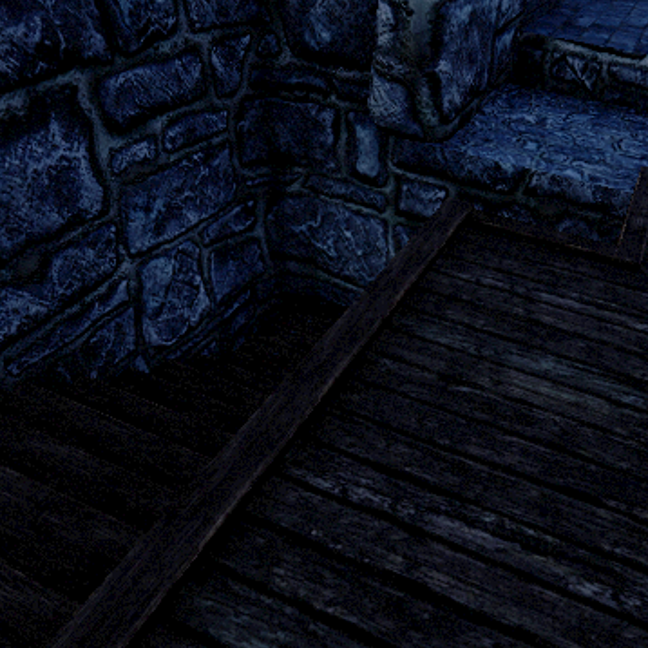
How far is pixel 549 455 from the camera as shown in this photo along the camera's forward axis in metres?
2.04

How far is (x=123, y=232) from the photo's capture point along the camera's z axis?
421 cm

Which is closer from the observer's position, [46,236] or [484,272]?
[484,272]

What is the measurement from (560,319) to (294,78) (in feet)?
10.3

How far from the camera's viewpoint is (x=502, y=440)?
2.11 m

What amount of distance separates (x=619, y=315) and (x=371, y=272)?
2988 mm

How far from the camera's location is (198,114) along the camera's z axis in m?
4.51

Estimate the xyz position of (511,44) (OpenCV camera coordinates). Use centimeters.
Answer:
(177, -257, 536)

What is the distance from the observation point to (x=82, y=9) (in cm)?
352

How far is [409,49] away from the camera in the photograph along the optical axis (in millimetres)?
3970

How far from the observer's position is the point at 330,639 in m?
1.57

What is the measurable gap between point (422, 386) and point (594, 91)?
176 inches

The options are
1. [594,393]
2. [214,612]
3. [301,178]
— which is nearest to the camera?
[214,612]

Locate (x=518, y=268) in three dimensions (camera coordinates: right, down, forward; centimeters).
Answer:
(108, -30, 307)

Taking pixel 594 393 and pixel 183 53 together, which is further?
pixel 183 53

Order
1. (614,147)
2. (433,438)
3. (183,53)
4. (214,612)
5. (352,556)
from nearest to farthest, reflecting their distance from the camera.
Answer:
1. (214,612)
2. (352,556)
3. (433,438)
4. (183,53)
5. (614,147)

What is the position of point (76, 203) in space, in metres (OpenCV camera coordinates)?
(-1.44, -0.70, 3.83)

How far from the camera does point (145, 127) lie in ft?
13.5

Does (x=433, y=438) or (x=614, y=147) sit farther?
(x=614, y=147)

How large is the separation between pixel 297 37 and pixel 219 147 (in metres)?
1.02

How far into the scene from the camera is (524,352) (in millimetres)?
2517

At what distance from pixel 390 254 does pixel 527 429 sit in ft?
10.8

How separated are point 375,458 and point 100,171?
2.78m
